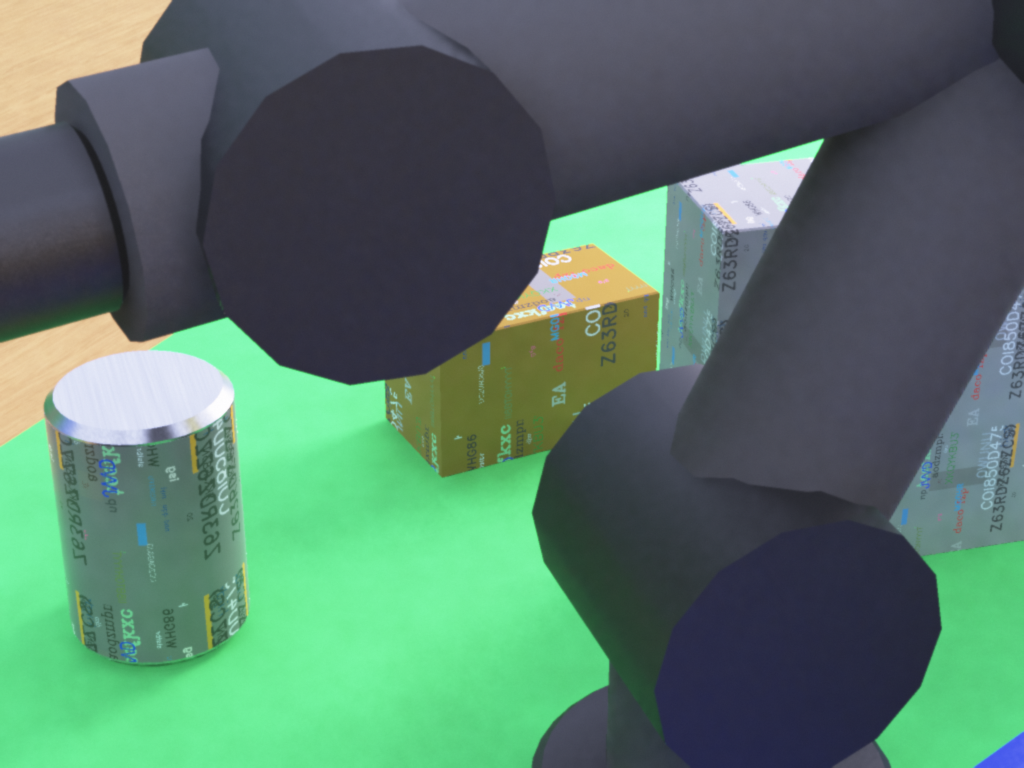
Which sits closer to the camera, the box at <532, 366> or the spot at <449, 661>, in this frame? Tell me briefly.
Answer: The spot at <449, 661> is closer.
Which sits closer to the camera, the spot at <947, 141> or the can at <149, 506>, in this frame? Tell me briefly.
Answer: The spot at <947, 141> is closer.
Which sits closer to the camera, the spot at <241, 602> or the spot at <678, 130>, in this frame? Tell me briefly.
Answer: The spot at <678, 130> is closer.
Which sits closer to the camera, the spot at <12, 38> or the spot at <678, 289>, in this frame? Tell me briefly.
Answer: The spot at <678, 289> is closer.
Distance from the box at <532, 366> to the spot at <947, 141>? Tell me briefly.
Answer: Looks like 37.9 cm.
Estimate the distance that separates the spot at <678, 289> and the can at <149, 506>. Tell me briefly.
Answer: About 23.7 cm.
